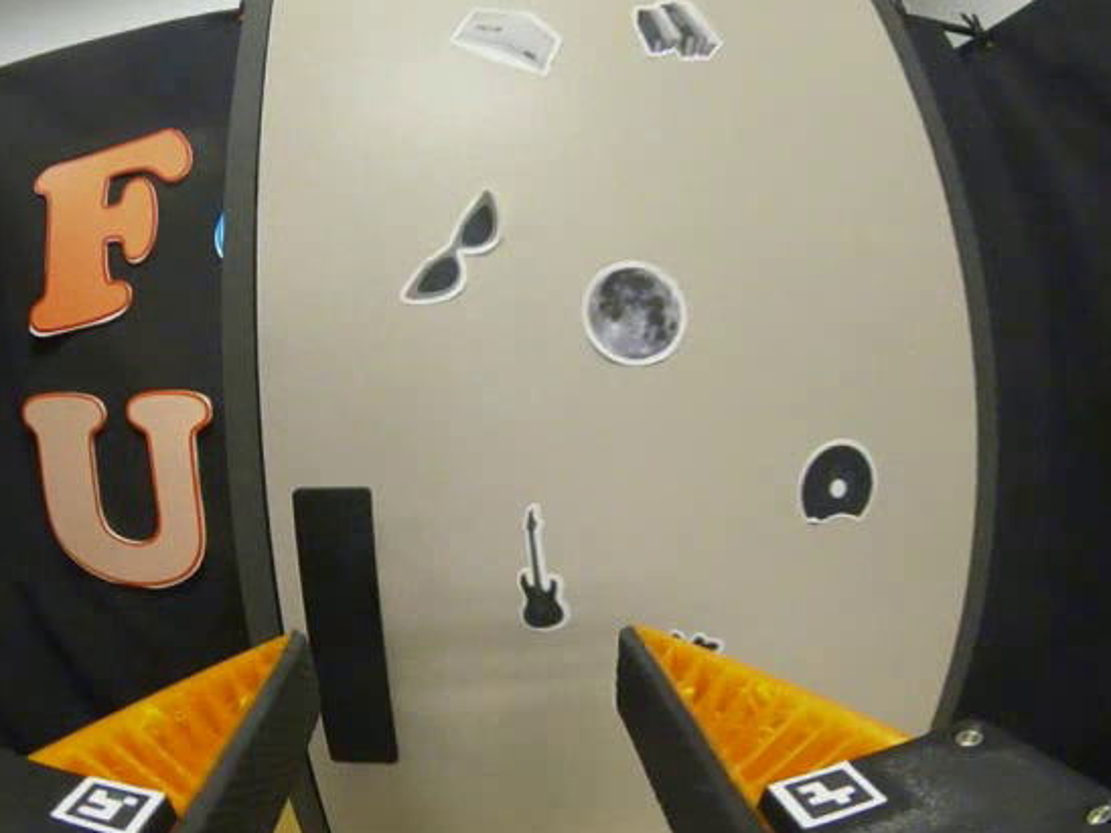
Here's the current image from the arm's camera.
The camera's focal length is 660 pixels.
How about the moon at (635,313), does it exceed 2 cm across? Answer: Yes
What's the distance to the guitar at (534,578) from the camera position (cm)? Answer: Roughly 27.0 cm.
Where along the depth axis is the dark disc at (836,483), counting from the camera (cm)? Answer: Looks like 26.5 cm.
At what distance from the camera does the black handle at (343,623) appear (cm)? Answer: That's 27.4 cm.
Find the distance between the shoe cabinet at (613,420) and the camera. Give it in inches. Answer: The depth is 10.8 in.
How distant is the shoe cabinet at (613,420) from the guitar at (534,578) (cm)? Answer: Approximately 8.5 cm.
